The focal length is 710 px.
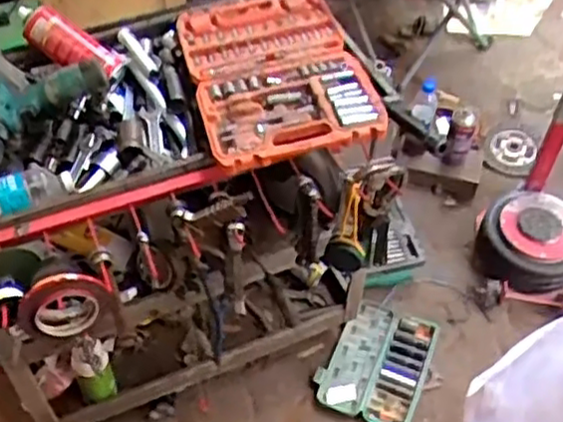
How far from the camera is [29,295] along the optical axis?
2.859 feet

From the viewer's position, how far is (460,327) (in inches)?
65.08

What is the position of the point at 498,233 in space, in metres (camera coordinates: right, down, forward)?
(0.522, 0.055, 1.735)

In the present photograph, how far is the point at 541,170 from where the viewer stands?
1695mm

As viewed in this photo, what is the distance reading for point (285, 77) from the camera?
3.365 feet

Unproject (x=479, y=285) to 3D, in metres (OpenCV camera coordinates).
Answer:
(0.460, 0.173, 1.677)

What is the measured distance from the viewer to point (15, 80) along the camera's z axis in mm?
1056

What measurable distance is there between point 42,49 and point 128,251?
14.91 inches

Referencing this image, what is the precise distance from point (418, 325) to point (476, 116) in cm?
53.0

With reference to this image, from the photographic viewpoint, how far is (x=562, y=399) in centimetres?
29.2

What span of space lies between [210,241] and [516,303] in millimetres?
934

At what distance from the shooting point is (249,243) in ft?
4.176

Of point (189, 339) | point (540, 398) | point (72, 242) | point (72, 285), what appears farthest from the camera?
point (189, 339)

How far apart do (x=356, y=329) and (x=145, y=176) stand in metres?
0.834

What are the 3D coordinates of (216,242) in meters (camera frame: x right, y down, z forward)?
(-0.090, 0.044, 0.987)

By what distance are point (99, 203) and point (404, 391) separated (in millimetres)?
893

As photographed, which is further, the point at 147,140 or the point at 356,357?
the point at 356,357

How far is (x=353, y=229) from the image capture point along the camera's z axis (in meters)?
1.114

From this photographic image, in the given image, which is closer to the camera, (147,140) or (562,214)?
(147,140)

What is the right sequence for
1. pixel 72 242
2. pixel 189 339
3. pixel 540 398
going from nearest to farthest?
pixel 540 398, pixel 72 242, pixel 189 339

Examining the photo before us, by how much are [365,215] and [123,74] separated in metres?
0.432

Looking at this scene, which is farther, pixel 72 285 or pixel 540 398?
pixel 72 285

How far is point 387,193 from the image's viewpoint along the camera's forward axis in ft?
3.447
